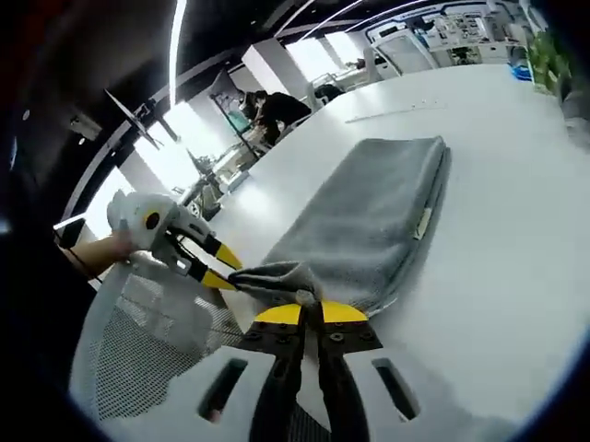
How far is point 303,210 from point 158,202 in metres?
0.206

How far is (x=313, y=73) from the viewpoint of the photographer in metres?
4.312

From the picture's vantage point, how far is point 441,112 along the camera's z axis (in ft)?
0.994

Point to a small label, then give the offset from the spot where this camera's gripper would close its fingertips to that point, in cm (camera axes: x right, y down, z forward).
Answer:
(423, 222), offset (11.0, -4.8, 4.6)

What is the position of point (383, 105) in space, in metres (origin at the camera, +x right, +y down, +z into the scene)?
(0.252, -0.351, 0.518)

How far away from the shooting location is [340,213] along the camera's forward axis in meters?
0.249

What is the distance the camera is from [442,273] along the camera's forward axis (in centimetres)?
13.1

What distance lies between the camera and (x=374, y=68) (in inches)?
65.79

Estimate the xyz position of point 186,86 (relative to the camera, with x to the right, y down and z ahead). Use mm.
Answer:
(-2760, -3001, 3164)

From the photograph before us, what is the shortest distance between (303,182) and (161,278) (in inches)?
13.42

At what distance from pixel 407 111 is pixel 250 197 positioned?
49.9cm

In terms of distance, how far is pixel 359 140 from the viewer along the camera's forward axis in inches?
16.43

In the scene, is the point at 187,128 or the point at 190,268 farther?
the point at 187,128

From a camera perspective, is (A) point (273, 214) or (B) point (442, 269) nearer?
(B) point (442, 269)

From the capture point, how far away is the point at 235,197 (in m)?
0.660

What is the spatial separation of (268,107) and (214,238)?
2387mm

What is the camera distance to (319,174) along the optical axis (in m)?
0.400

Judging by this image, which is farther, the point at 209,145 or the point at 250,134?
the point at 209,145
